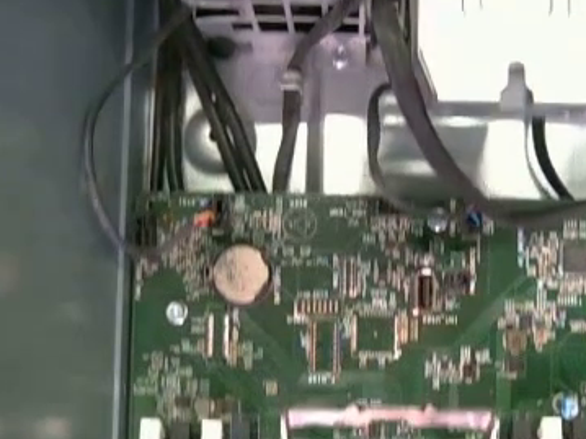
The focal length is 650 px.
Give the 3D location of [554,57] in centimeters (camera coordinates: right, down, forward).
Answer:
(6.4, -4.0, 15.8)

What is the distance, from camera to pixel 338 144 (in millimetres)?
258

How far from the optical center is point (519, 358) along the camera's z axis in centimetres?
22.7

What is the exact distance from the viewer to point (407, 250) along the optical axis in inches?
9.27

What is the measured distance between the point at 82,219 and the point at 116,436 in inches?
3.10

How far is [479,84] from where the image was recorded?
159 mm

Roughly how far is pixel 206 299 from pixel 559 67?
0.143 metres

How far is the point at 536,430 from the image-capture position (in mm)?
213

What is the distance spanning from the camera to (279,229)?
0.789 ft

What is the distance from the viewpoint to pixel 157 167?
261mm

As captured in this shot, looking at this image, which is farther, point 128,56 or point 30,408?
point 128,56

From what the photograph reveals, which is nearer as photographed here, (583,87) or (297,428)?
(583,87)

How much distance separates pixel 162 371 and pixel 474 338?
0.114m

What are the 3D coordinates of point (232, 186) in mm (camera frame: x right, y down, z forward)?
(-23, -12, 260)

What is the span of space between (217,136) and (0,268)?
113 mm

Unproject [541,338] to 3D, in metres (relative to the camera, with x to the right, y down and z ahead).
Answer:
(0.091, 0.043, 0.227)

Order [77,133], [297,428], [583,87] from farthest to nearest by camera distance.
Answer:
[297,428] > [77,133] > [583,87]

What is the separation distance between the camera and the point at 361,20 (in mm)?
239

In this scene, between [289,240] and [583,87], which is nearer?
[583,87]

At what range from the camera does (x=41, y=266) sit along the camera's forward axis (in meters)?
0.180

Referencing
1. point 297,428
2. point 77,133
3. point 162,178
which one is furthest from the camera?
point 162,178

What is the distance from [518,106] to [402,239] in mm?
86

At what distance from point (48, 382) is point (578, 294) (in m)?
0.180
